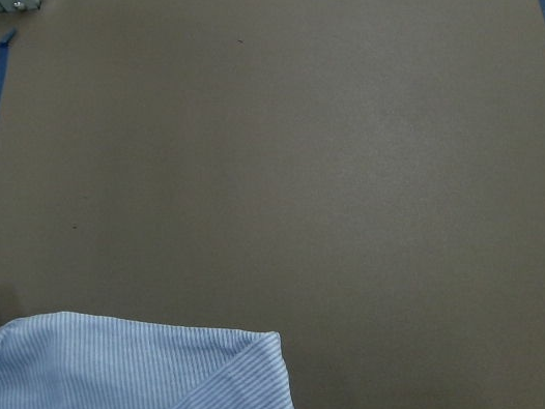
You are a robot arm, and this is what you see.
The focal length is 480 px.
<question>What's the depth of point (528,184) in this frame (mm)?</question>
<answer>286 mm</answer>
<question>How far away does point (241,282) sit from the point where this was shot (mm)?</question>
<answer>279 mm</answer>
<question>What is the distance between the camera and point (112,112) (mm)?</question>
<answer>336 mm</answer>
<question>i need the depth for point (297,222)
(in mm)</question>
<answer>290 mm</answer>
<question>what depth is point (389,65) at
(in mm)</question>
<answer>328 mm</answer>
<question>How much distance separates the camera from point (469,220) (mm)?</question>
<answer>281 mm</answer>
